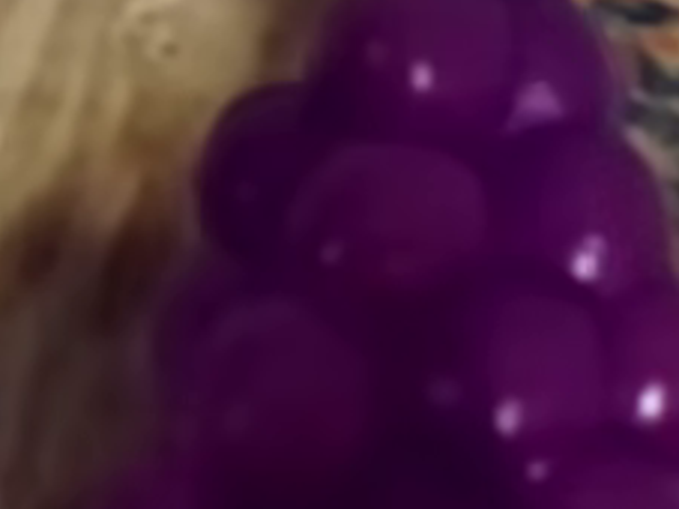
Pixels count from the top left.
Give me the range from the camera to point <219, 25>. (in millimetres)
~176 mm
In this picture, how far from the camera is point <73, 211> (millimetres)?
~179 mm
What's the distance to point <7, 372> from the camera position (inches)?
~7.1 in
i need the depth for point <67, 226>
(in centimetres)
~17.9 cm
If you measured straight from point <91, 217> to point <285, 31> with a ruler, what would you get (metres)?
~0.042 m
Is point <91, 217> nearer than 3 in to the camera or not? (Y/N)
N
